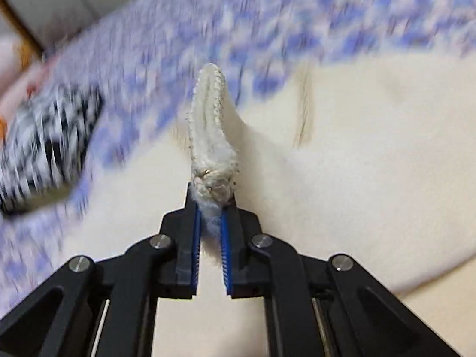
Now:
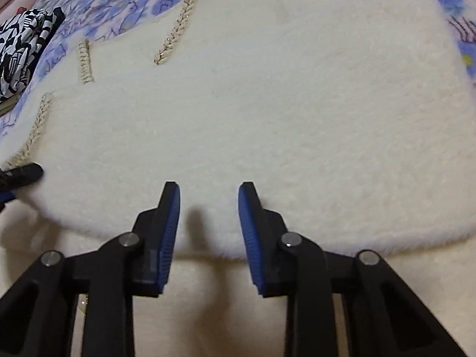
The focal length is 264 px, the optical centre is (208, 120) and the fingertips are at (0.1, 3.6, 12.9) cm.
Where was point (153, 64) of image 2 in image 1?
[296, 148]
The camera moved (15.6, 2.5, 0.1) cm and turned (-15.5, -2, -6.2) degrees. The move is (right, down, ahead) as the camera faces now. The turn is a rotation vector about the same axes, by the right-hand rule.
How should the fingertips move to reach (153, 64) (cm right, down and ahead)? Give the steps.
In image 1: (296, 148)
Lens distortion: small
Without the rotation = (296, 148) rotated by (15.5, 2, 6.2) degrees = (307, 86)
Shift in x = 307 − 153 = 154 px
Pixels from centre = 307 − 208 = 99 px
Depth = (focal length × move right − pixels from centre × move ahead) / shift = (264 × 15.6 − 99 × 0.1) / 154 = (4118.4 − 9.9) / 154 = 4108.5 / 154 = 26.7 cm
Right of the camera ≈ -5.7 cm
Down from the camera ≈ -5.9 cm
Offset = (right, down, depth) − fingertips = (-5.7, -5.9, 26.7) − (0.1, 3.6, 12.9) = (-5.8, -9.5, 13.8) cm
Between the fingers? no
